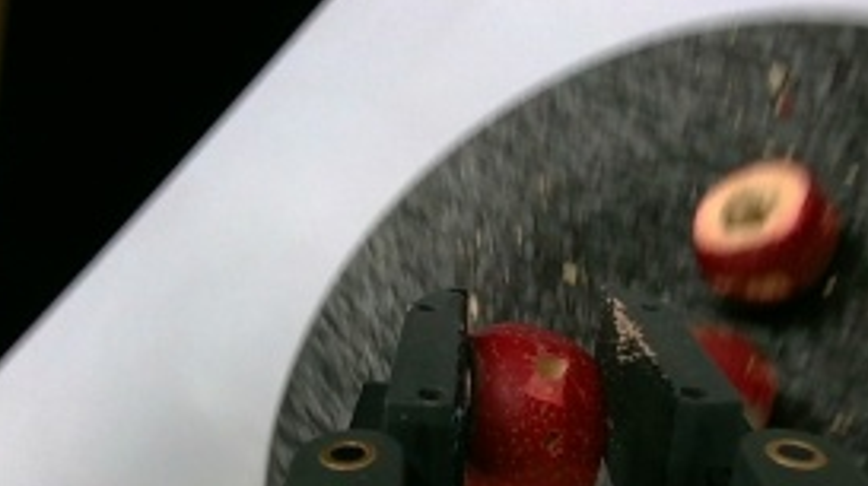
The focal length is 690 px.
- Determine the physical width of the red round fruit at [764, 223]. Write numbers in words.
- three centimetres
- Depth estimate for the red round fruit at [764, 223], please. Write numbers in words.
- fourteen centimetres
